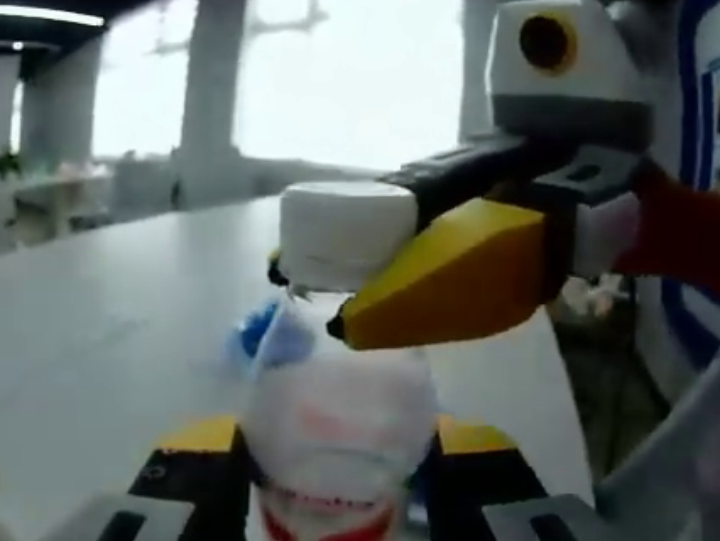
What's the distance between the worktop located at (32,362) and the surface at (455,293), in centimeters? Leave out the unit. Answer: 46.6
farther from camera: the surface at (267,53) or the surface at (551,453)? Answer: surface at (267,53)
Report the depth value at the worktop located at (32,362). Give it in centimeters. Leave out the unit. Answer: 28.0
